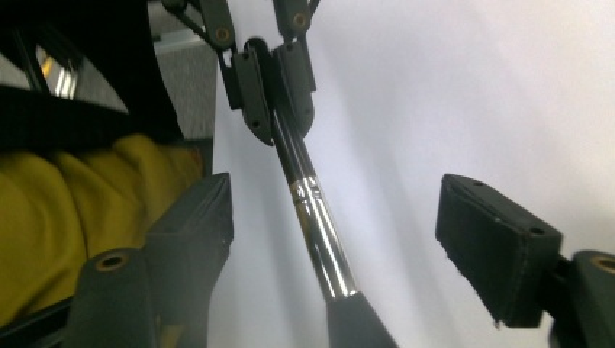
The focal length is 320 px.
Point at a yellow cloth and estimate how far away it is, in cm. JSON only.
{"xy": [84, 200], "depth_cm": 28.4}
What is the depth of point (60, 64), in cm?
132.7
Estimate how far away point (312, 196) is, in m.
0.130
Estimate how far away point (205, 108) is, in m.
1.172
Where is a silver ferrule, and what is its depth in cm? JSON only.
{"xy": [335, 279], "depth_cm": 11.7}
